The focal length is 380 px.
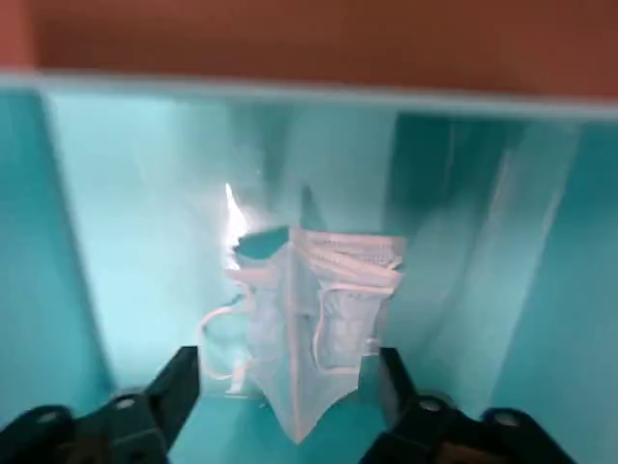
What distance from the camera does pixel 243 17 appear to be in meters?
0.19

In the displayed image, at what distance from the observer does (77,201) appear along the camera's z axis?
9.03 inches

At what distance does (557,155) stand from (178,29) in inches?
8.66

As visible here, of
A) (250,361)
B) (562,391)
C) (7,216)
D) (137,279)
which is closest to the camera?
(7,216)

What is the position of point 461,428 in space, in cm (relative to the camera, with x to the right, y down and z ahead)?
(3.9, 5.0, 9.7)

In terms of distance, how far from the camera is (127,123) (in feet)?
0.69

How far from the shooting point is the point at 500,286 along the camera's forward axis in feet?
0.82

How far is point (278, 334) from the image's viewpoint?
256 millimetres

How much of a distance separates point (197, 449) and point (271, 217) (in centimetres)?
17.2

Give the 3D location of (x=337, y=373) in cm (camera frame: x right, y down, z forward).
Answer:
(1.9, 9.9, 27.1)

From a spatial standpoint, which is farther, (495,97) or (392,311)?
(392,311)

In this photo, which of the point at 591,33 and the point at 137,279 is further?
the point at 137,279

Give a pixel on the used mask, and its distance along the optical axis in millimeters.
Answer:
(314, 330), 250 millimeters

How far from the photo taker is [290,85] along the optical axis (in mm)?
201

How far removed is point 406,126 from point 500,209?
0.08m

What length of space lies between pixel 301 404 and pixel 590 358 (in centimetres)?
17.5

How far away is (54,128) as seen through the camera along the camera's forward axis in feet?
0.69

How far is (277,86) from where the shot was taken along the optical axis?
0.661 ft
